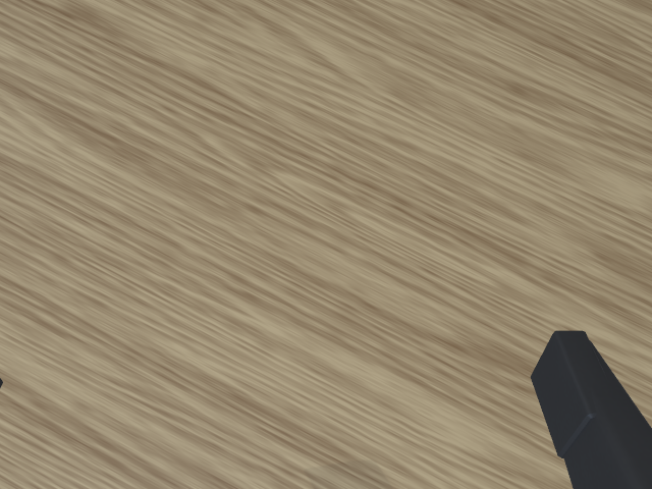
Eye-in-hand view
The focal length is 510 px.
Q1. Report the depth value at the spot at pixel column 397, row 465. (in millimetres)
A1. 154 millimetres from the camera.

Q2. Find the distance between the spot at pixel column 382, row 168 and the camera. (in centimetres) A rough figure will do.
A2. That's 17 centimetres.

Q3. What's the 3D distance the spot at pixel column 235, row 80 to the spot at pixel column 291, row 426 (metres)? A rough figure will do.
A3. About 0.11 metres.

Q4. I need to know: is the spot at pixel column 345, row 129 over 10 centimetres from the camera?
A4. yes

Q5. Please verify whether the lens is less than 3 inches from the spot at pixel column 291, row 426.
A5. no

